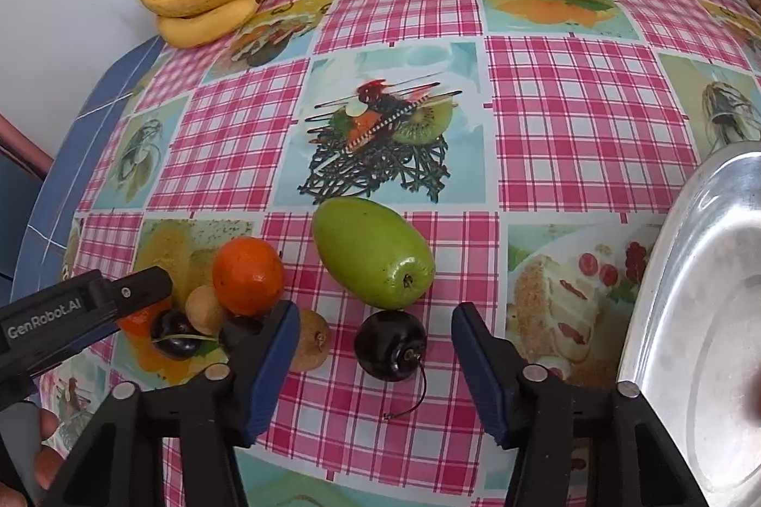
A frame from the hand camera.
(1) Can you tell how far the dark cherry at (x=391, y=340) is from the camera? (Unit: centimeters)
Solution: ~11.5cm.
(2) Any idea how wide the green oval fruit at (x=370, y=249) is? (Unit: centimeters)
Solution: ~3.4cm.
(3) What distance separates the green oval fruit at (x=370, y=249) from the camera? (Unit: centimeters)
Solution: ~11.9cm.
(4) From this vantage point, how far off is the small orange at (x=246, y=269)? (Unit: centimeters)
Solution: ~13.7cm.
